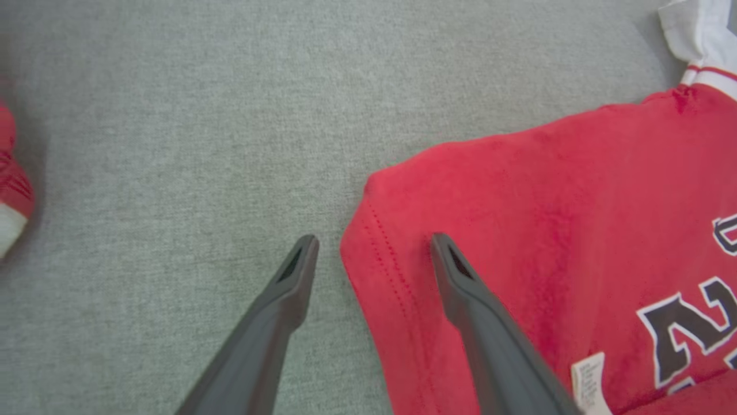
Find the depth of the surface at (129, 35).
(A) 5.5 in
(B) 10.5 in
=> A
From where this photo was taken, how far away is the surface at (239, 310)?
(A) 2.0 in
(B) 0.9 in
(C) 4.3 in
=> C
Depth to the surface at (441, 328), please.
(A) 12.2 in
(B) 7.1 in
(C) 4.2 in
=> C
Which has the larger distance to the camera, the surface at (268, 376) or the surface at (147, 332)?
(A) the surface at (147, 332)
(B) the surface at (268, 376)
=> A
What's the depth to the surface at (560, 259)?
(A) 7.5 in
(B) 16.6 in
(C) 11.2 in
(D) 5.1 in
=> D
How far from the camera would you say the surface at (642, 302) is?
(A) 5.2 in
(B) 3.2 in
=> A
